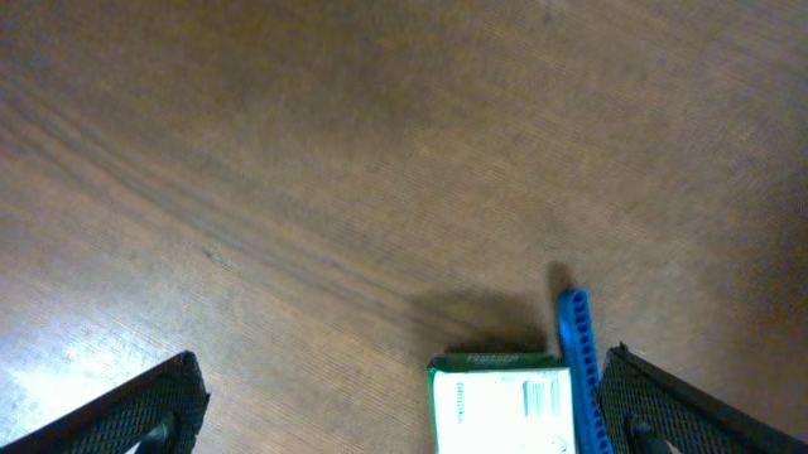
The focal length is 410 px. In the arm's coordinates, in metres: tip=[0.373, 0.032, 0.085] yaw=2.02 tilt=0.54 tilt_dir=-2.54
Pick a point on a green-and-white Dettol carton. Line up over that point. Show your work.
Green-and-white Dettol carton: at (500, 392)
Where the gripper would land: (421, 316)
Error right in the picture ≈ 0.033 m
Error up in the picture ≈ -0.025 m
Picture right, in the arm's axes = (cos(yaw), sin(yaw)) = (cos(2.02), sin(2.02)) = (-0.434, 0.901)
Picture up, in the arm's axes = (-sin(yaw), cos(yaw)) = (-0.901, -0.434)
Move = error right × picture right + error up × picture up = 0.033 × (-0.434, 0.901) + (-0.025) × (-0.901, -0.434) = (0.008, 0.041) m
Target = tip + move = (0.373, 0.032) + (0.008, 0.041) = (0.381, 0.073) m
Distance to move = √(0.008² + 0.041²) = 0.042 m
Already lined up (within 0.02 m)? 0.042 ≥ 0.02, so no
